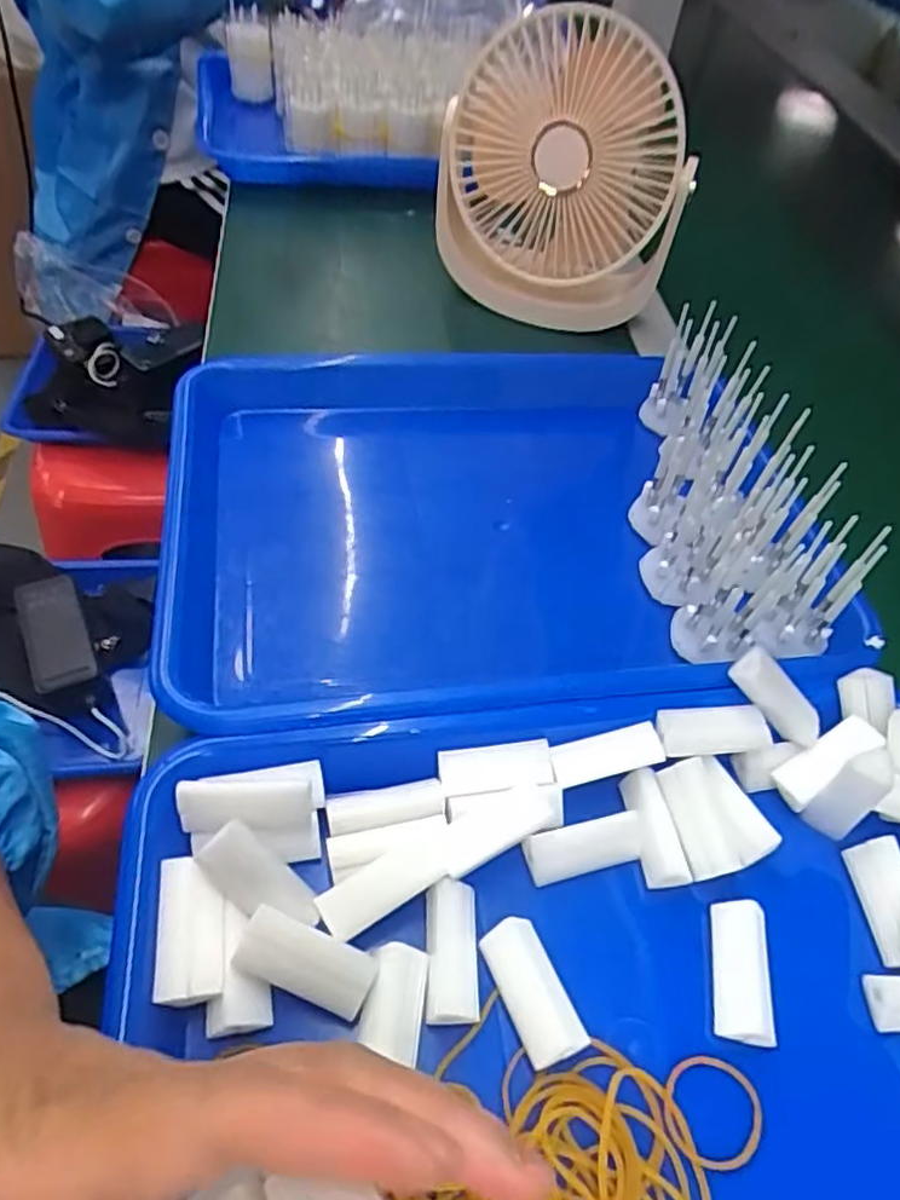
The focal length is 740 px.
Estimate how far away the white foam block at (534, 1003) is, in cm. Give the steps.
Endpoints: (495, 925), (565, 1061)
True size ≈ 5.2 cm
Size in pixels = √((565 - 495)² + (1061 - 925)²) = 153 px
Distance = focal length × true size / size in pixels = 740 × 5.2 / 153 = 25.2 cm
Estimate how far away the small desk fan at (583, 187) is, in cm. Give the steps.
Endpoints: (573, 0), (573, 333)
True size ≈ 22.4 cm
Size in pixels = 333 - 0 = 333 px
Distance = focal length × true size / size in pixels = 740 × 22.4 / 333 = 49.8 cm
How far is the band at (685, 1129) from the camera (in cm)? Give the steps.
Endpoints: (714, 1057), (714, 1173)
True size ≈ 3.8 cm
Size in pixels = 1173 - 1057 = 116 px
Distance = focal length × true size / size in pixels = 740 × 3.8 / 116 = 24.2 cm
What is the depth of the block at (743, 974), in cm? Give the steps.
Endpoints: (732, 900), (746, 1045)
True size ≈ 5.2 cm
Size in pixels = √((746 - 732)² + (1045 - 900)²) = 146 px
Distance = focal length × true size / size in pixels = 740 × 5.2 / 146 = 26.4 cm
